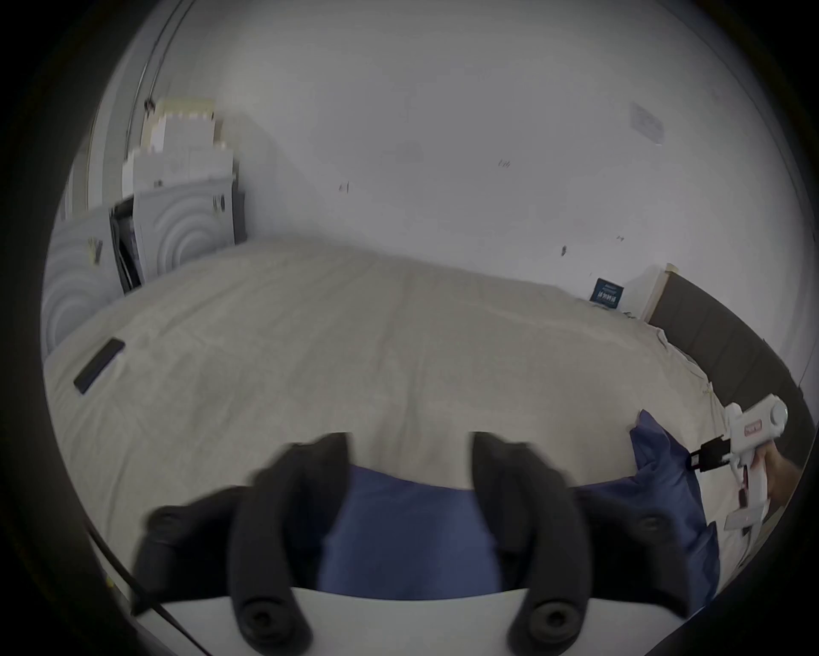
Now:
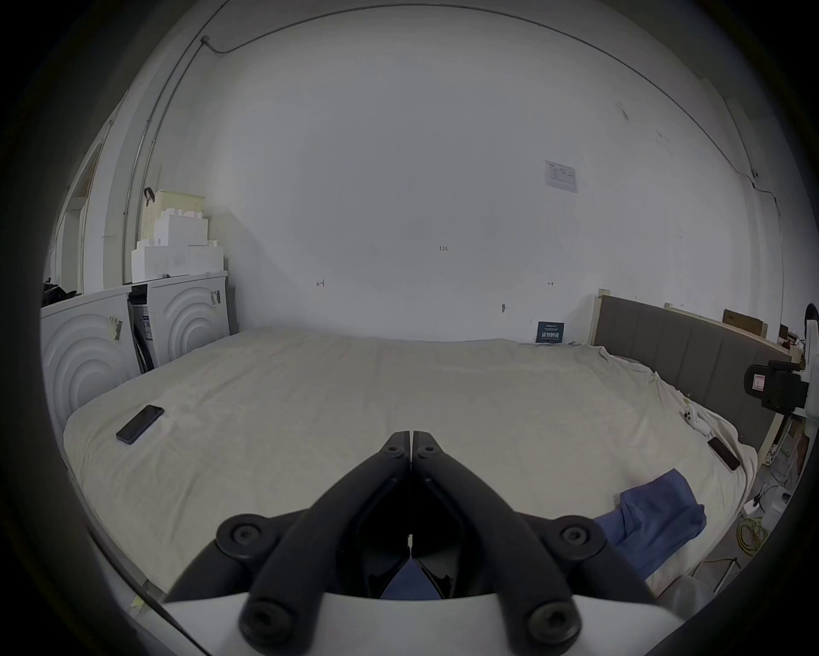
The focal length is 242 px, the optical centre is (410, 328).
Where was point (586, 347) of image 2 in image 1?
[642, 323]
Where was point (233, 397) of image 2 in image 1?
[202, 325]
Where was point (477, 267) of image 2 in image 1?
[542, 194]
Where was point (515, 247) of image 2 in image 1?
[589, 183]
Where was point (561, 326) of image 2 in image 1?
[619, 290]
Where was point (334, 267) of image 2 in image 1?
[363, 168]
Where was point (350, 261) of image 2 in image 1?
[384, 162]
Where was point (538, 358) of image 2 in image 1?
[598, 323]
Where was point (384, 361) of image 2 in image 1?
[413, 288]
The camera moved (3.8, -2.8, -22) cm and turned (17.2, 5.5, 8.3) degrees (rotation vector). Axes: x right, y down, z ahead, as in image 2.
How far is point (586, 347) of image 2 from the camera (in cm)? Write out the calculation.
In image 1: (642, 323)
Lens distortion: too large to triangulate
Estimated depth: about 107.6 cm
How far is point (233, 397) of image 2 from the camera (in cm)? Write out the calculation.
In image 1: (202, 325)
Lens distortion: too large to triangulate
Estimated depth: about 52.6 cm
